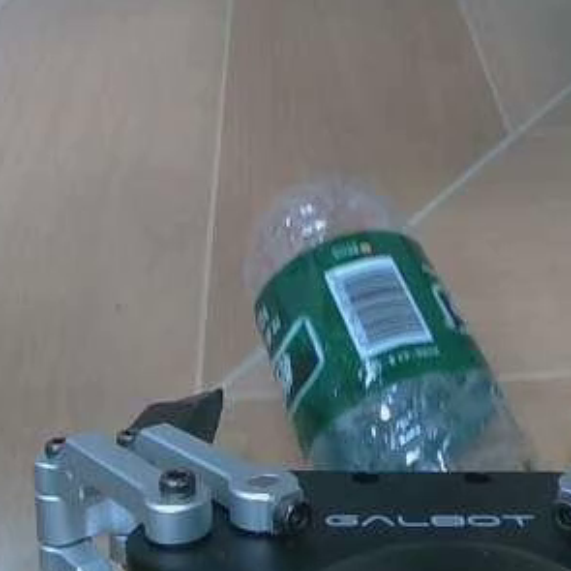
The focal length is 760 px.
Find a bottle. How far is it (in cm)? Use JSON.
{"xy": [390, 390], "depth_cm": 19.4}
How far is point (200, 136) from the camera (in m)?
0.37
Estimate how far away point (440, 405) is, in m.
0.19
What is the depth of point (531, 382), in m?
0.27
